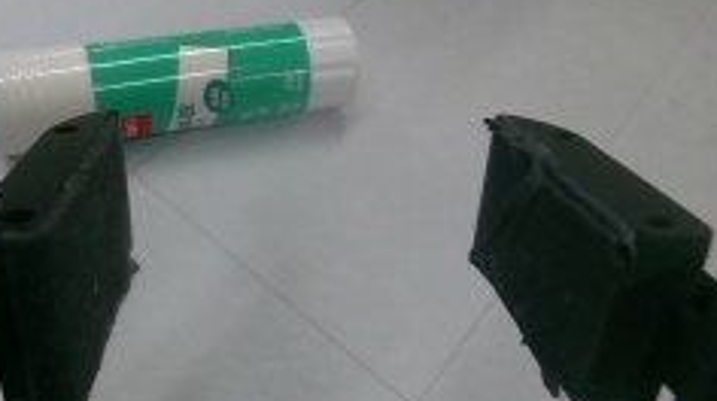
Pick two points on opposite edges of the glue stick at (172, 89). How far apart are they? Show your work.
Real size ~ 2.3 cm
Edges: (165, 38), (178, 128)
Apparent size = sqrt((178 - 165)**2 + (128 - 38)**2) = 91 px
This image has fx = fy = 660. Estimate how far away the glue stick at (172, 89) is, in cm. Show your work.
Distance from the camera = focal length * real size / apparent size = 660 * 2.3 / 91 = 16.7 cm
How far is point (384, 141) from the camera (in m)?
0.190
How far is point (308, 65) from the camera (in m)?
0.173
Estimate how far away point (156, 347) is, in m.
0.150
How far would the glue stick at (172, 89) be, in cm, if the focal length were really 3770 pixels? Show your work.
Distance from the camera = focal length * real size / apparent size = 3770 * 2.3 / 91 = 95.3 cm
